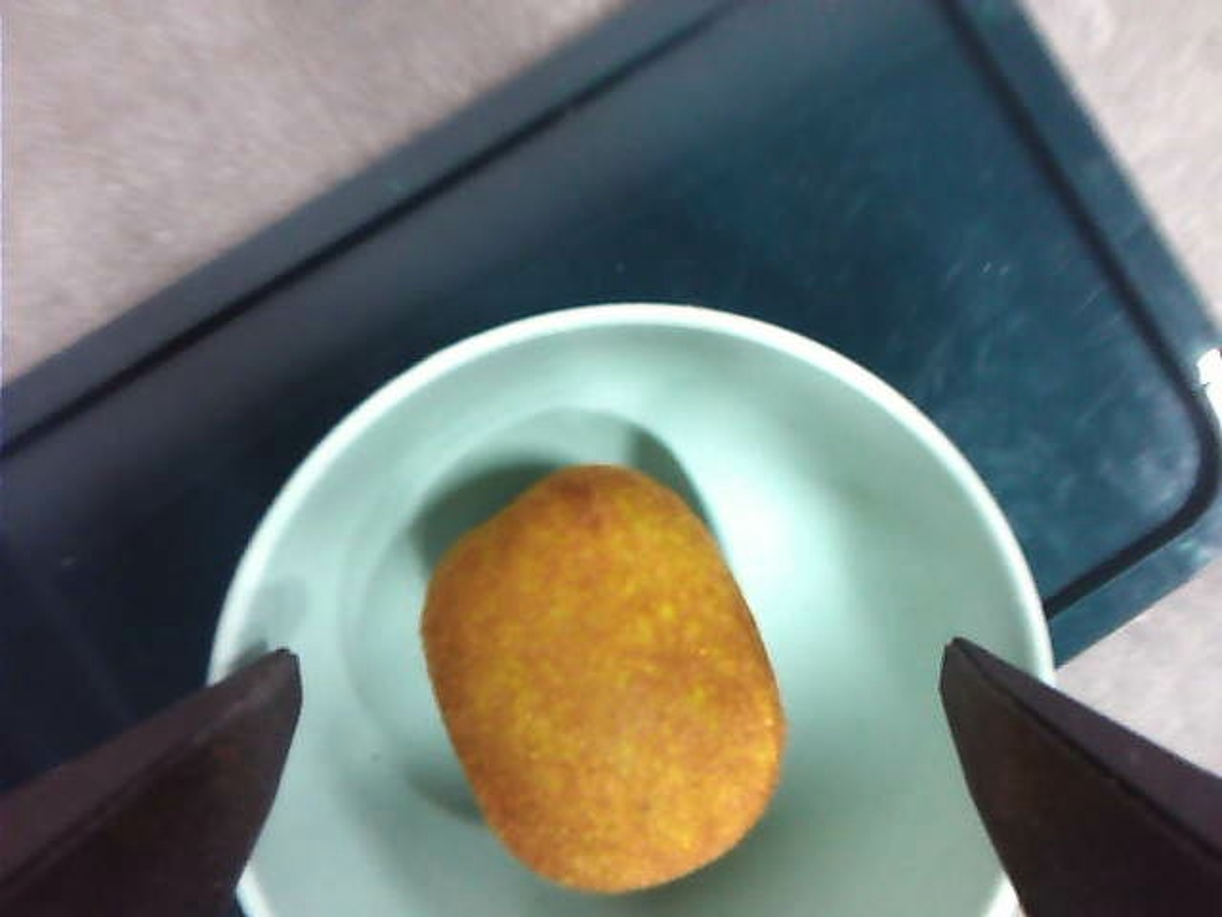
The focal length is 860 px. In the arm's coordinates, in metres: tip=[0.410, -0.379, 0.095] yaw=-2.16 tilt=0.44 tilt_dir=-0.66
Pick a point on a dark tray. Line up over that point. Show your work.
Dark tray: at (875, 176)
Going straight down, the gripper lands at: (629, 654)
Error right in the image ≈ 0.056 m
Error up in the image ≈ 0.095 m
Image right, in the arm's axes = (cos(yaw), sin(yaw)) = (cos(-2.16), sin(-2.16)) = (-0.556, -0.831)
Image up, in the arm's axes = (-sin(yaw), cos(yaw)) = (0.831, -0.556)
Move = error right × image right + error up × image up = 0.056 × (-0.556, -0.831) + 0.095 × (0.831, -0.556) = (0.048, -0.099) m
Goal = tip + move = (0.410, -0.379) + (0.048, -0.099) = (0.458, -0.478) m
Length of the move = √(0.048² + (-0.099)²) = 0.110 m
Lined up before moving (within 0.02 m)? 0.110 ≥ 0.02, so no
